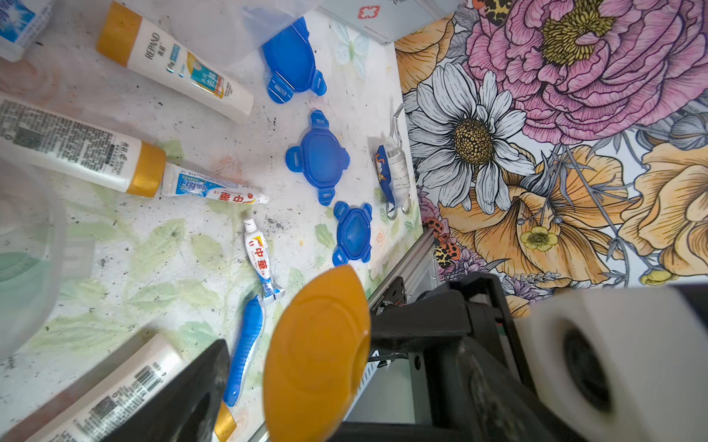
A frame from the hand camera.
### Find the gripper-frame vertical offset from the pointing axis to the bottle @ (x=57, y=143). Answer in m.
up 0.053 m

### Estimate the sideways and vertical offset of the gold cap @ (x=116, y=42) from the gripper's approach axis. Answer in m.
left 0.174 m; up 0.112 m

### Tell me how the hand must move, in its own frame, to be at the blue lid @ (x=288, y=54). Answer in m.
left 0.073 m; up 0.116 m; forward 0.308 m

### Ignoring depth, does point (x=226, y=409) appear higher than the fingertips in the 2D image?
no

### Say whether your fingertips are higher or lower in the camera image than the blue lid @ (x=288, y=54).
lower

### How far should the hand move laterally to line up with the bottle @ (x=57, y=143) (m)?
left 0.190 m

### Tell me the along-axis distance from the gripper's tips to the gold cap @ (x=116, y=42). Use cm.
16.0 cm

